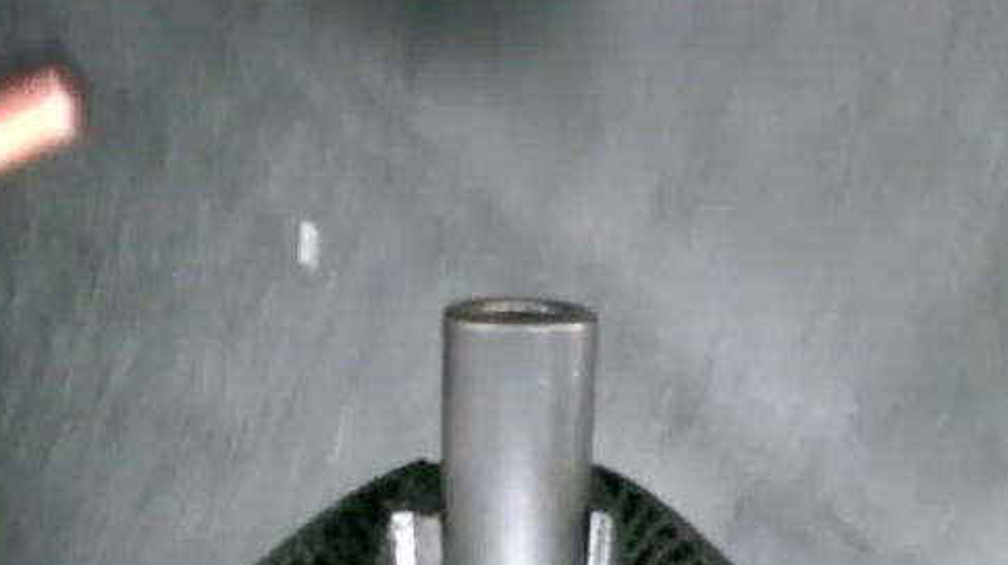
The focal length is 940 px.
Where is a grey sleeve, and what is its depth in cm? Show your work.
Position in the image: (518, 412)
Edges: (441, 456), (590, 459)
Apparent size = sqrt((590 - 441)^2 + (459 - 456)^2) = 149 px
Real size ≈ 2.0 cm
Distance from the camera = focal length * real size / apparent size = 940 * 2.0 / 149 = 12.6 cm
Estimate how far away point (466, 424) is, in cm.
12.2
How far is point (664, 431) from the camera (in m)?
0.24
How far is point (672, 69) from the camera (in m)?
0.20
